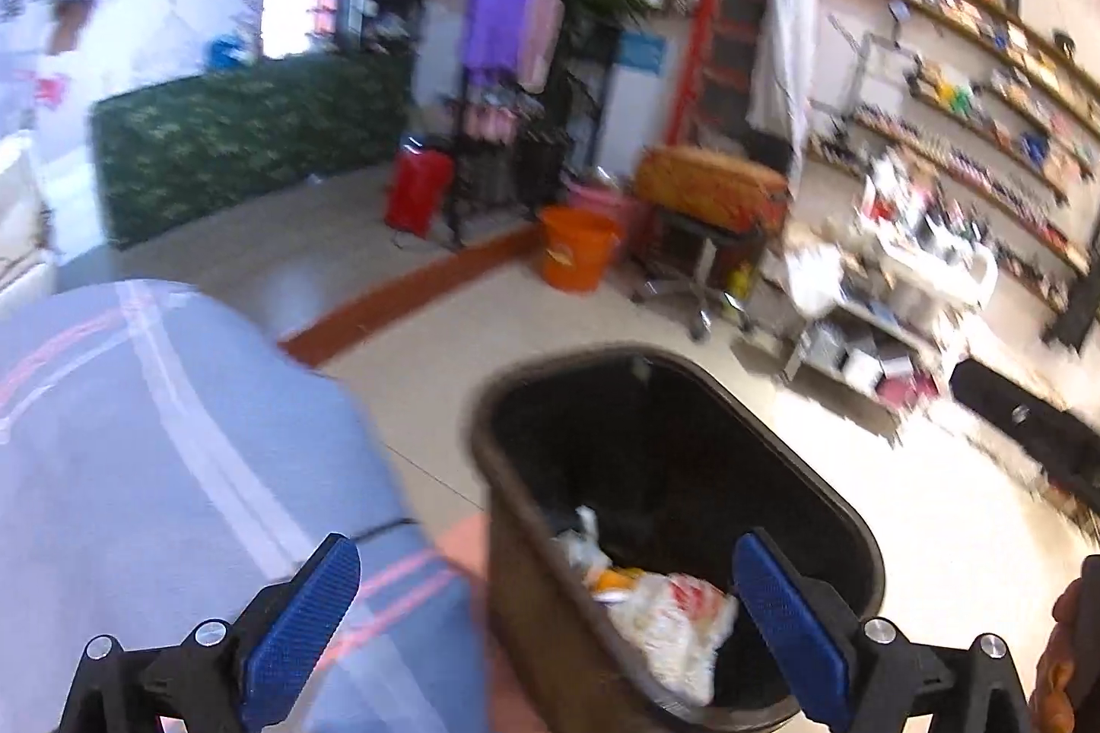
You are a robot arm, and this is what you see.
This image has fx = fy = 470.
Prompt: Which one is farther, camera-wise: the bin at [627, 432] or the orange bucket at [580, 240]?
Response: The orange bucket

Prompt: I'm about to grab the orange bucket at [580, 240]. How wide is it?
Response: 249 millimetres

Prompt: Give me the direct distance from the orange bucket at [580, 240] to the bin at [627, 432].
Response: 1320 millimetres

